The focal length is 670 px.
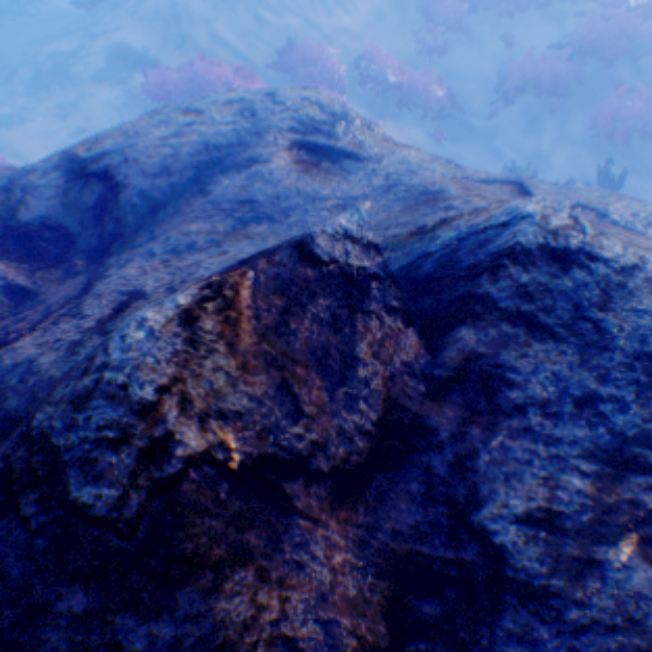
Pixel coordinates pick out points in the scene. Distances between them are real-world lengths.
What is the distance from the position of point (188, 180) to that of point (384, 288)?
321 cm

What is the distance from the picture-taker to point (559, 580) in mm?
3132

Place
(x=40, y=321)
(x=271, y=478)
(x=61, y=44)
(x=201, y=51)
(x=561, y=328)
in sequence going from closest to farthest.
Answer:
(x=271, y=478)
(x=561, y=328)
(x=40, y=321)
(x=201, y=51)
(x=61, y=44)

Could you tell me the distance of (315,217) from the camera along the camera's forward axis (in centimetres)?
553

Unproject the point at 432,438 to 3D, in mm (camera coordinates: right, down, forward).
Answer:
(559, 575, 3421)

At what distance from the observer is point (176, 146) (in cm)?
592

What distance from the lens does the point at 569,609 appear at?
3.09 m

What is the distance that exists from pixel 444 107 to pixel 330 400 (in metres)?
14.7

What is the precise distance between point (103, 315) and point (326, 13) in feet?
49.2

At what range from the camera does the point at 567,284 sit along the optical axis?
3.63 m

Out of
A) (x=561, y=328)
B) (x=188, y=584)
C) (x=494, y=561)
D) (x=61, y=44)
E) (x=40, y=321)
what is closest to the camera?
(x=188, y=584)

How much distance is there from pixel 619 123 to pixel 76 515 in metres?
15.2

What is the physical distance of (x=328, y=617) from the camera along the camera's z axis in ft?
9.31

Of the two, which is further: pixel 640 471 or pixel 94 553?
pixel 640 471

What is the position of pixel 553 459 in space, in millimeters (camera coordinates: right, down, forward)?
(1177, 681, 3376)

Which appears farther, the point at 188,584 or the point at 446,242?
the point at 446,242

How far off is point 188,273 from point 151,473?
2.18 m

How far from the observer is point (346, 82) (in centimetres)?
1550

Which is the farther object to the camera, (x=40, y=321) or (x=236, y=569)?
(x=40, y=321)

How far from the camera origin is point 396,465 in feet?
11.2

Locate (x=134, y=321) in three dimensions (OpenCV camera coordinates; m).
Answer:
(-0.72, -0.02, 2.59)

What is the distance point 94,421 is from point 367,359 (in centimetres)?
129

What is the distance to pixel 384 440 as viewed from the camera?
3331mm
